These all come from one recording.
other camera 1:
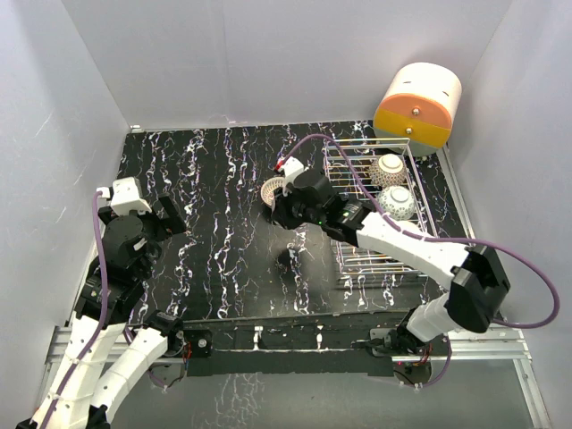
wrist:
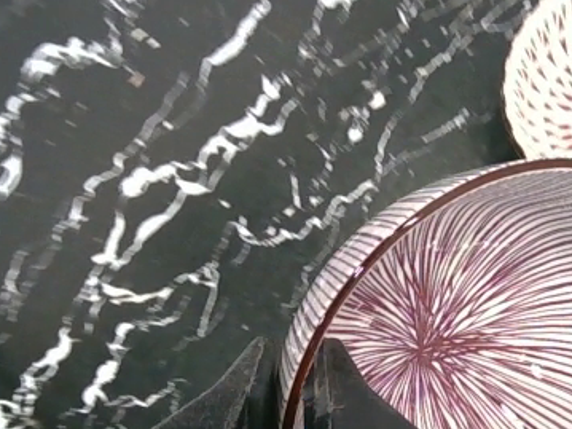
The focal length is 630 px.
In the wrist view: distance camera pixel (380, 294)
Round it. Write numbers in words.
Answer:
seventeen centimetres
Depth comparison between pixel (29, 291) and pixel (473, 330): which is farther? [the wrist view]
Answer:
pixel (29, 291)
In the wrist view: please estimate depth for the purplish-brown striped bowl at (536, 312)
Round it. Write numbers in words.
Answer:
seventeen centimetres
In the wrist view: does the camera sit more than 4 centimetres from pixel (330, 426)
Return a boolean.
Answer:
true
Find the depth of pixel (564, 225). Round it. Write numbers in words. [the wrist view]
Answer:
sixteen centimetres
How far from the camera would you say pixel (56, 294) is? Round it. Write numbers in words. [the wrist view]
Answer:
thirty-seven centimetres
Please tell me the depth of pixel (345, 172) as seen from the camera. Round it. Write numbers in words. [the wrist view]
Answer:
thirty-four centimetres
